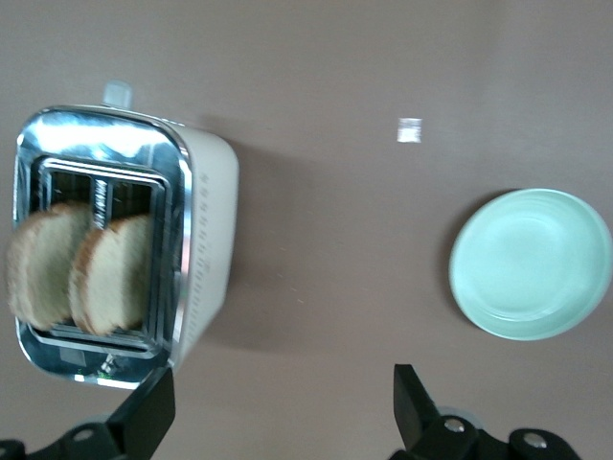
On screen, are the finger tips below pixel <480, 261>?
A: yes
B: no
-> A
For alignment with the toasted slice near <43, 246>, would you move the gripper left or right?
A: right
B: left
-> B
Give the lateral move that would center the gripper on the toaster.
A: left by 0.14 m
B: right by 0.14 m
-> A
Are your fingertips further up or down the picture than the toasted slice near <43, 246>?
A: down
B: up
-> A
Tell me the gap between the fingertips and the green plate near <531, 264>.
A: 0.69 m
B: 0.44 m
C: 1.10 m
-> B
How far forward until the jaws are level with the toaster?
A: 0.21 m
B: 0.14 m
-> B
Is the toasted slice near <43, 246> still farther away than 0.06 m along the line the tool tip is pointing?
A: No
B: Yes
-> B
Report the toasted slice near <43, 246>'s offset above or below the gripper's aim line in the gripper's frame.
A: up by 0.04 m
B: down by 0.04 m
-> A
